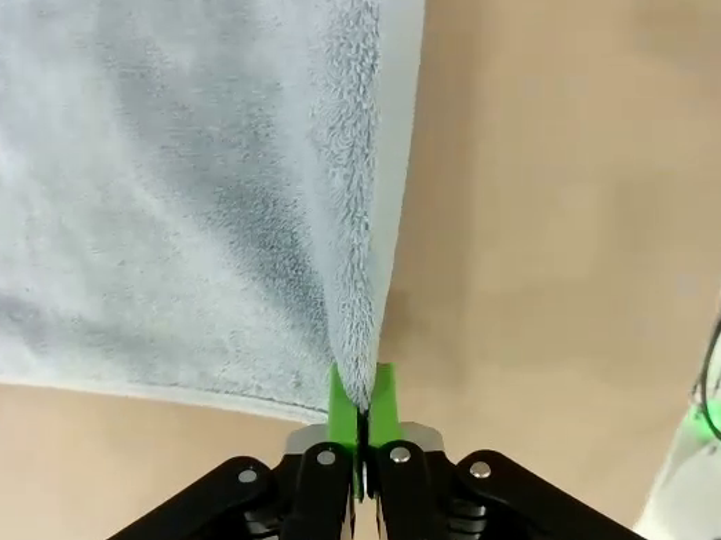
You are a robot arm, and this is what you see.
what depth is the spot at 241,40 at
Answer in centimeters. Roughly 14 cm.
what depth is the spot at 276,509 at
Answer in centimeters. Roughly 10 cm.
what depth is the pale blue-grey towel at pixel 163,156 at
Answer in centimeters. Roughly 15 cm.
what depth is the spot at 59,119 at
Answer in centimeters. Roughly 14 cm.
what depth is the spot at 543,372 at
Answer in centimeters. Roughly 19 cm.
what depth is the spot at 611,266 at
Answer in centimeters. Roughly 17 cm.
